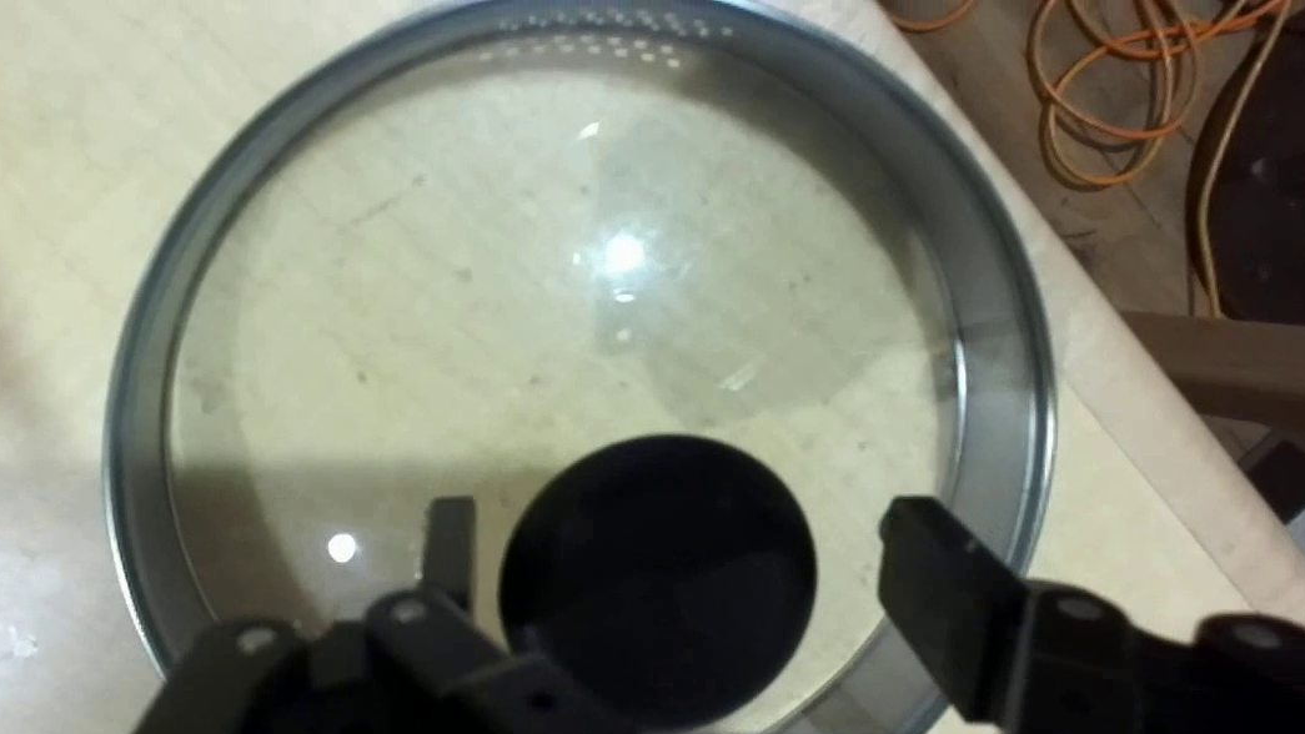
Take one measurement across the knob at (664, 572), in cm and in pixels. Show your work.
Physical size ≈ 5.2 cm
Edge pixels: (539, 495), (793, 653)
Size in pixels = √((793 - 539)² + (653 - 495)²) = 299 px
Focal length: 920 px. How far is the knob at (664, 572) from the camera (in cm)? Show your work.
Distance from the camera = focal length × physical size / size in pixels = 920 × 5.2 / 299 = 16.0 cm
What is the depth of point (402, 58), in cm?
20.4
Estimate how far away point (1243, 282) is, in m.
1.124
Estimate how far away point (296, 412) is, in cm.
22.5
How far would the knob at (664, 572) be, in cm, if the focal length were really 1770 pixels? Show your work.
Distance from the camera = focal length × physical size / size in pixels = 1770 × 5.2 / 299 = 30.8 cm
